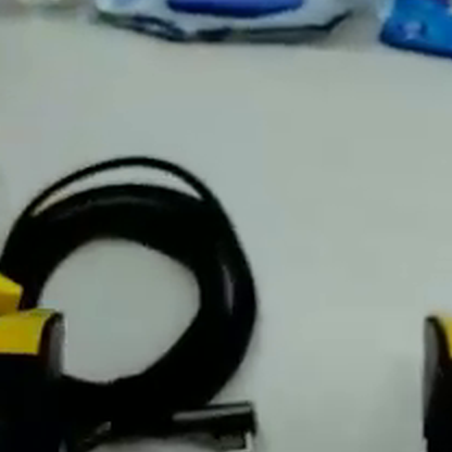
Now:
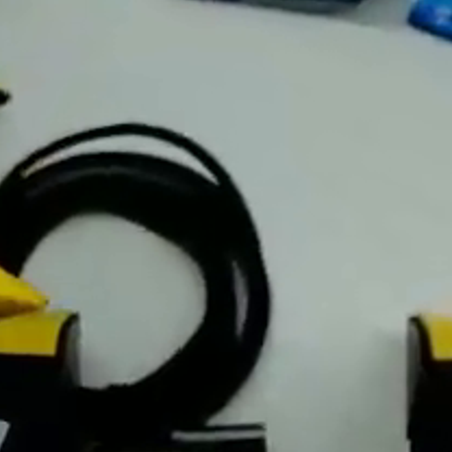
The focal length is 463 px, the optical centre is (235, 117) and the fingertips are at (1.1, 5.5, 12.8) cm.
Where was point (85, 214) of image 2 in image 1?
[91, 240]
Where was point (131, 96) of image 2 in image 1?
[127, 136]
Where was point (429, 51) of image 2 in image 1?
[402, 65]
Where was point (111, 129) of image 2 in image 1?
[107, 164]
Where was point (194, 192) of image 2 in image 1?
[180, 208]
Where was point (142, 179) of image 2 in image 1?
[137, 204]
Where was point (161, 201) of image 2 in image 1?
[155, 220]
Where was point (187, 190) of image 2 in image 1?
[175, 208]
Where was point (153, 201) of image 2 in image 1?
[148, 222]
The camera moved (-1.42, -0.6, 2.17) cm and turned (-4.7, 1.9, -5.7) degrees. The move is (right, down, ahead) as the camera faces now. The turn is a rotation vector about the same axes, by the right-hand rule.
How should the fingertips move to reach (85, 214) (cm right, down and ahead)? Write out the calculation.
Same point in image 1: (91, 240)
Lens distortion: too large to triangulate
Estimated depth ~ 16.3 cm
Right of the camera ~ -5.6 cm
Down from the camera ~ 3.6 cm
From the fingertips = (right, down, depth) - fingertips = (-5.6, 3.6, 16.3) - (1.1, 5.5, 12.8) = (-6.7, -1.9, 3.5) cm
If I closed now, would that point be between the fingertips? no
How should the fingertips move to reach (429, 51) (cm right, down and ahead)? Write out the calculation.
Same point in image 1: (402, 65)
Lens distortion: too large to triangulate
Estimated depth ~ 23.0 cm
Right of the camera ~ 10.3 cm
Down from the camera ~ -3.5 cm
From the fingertips = (right, down, depth) - fingertips = (10.3, -3.5, 23.0) - (1.1, 5.5, 12.8) = (9.2, -9.0, 10.2) cm
If I closed now, would that point be between the fingertips? no
